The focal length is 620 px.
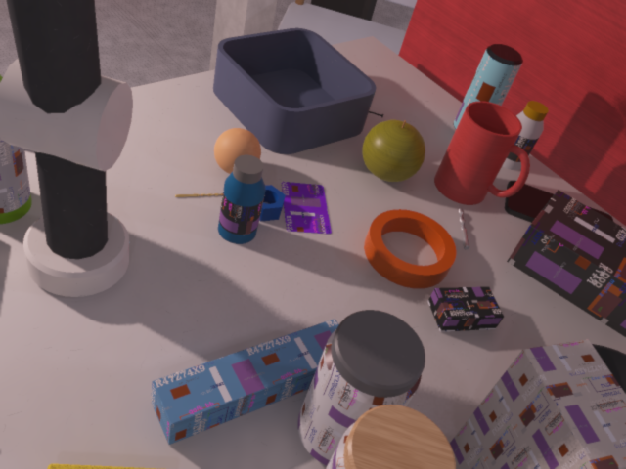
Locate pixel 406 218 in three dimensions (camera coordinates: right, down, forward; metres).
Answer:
(0.111, -0.019, 0.741)

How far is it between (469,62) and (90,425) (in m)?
0.88

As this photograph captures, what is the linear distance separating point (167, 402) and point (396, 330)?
0.631 feet

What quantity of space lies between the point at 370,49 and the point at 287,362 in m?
0.69

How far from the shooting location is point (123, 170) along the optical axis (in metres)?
0.73

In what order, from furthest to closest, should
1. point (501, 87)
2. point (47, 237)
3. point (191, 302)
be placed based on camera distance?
point (501, 87) > point (191, 302) > point (47, 237)

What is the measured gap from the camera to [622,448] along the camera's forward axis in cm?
40.7

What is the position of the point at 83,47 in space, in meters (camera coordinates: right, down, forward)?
(-0.160, -0.130, 0.433)

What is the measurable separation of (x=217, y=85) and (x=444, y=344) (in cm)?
47.1

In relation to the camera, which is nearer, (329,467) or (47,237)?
(329,467)

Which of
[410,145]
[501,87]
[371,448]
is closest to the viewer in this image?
[371,448]

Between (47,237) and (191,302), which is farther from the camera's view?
(191,302)

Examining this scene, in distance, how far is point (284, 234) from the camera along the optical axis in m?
0.71

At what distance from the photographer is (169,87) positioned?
866 millimetres

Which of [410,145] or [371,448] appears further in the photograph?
[410,145]

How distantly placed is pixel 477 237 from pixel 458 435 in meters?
0.31

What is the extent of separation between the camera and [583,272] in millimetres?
702

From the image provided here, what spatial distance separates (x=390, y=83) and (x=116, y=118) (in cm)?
59.8

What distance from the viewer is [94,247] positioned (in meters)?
0.58

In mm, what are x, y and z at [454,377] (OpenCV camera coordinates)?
(141, 143, 620)

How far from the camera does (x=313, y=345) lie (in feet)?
1.87

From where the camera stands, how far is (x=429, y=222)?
2.437 feet

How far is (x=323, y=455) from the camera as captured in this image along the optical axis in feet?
1.69
